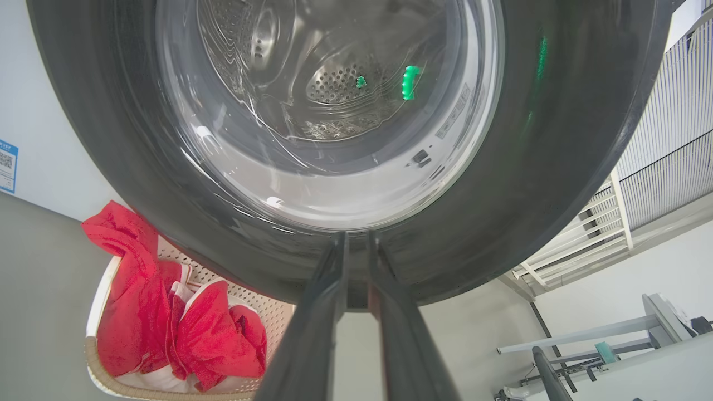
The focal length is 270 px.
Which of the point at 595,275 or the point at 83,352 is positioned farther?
the point at 595,275

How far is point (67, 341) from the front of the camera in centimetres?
35.5

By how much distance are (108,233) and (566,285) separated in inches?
98.56

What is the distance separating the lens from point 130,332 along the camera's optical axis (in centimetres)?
36.7

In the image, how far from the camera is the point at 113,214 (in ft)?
1.459

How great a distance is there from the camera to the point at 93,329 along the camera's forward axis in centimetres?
35.5

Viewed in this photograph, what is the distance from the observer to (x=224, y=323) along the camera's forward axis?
18.29 inches

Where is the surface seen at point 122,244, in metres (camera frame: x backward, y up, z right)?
(-0.423, -0.055, -0.380)

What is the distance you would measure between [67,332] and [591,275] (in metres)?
2.578

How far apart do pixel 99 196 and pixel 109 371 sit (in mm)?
295

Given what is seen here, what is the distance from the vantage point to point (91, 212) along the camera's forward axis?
45.8 cm

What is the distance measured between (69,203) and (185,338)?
0.309 meters

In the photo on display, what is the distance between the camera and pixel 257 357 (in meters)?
0.488

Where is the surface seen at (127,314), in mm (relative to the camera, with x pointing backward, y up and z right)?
(-369, -148, -327)

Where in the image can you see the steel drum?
(335, 83)

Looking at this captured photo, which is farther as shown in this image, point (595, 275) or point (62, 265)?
point (595, 275)

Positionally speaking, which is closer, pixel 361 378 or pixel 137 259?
pixel 137 259

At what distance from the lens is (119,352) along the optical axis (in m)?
0.360
